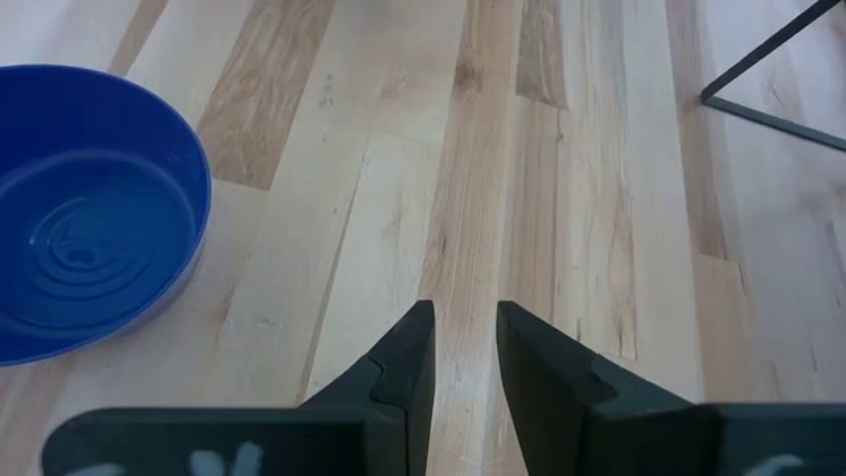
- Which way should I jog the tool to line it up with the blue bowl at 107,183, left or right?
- left
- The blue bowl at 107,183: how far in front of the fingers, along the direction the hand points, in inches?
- about 4.0 in
